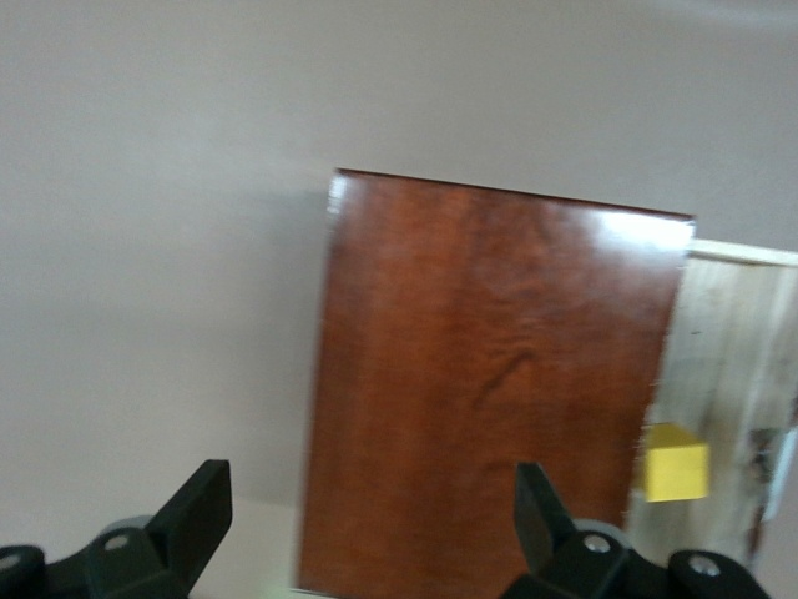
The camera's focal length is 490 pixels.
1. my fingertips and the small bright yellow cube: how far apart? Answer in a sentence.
The gap is 35.2 cm.
